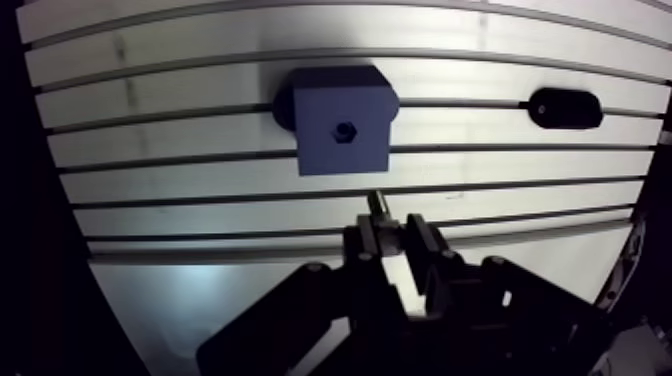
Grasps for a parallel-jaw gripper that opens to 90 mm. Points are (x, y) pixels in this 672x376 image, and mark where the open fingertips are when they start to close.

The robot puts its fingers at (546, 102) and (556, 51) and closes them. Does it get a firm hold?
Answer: No

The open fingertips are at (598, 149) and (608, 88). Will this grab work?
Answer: No

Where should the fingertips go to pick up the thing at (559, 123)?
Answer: [[563, 134], [569, 85]]

